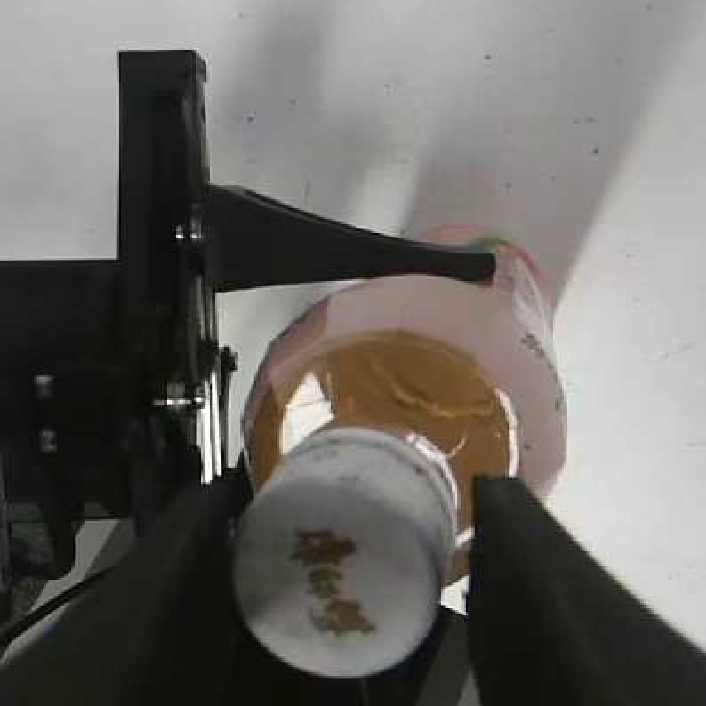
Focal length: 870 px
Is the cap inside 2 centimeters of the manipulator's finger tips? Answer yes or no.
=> yes
